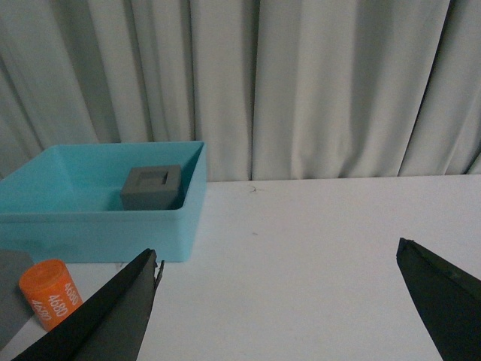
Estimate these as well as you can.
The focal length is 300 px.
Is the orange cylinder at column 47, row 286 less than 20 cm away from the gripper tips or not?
no
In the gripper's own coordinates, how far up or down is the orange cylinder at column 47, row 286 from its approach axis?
down by 19.4 cm
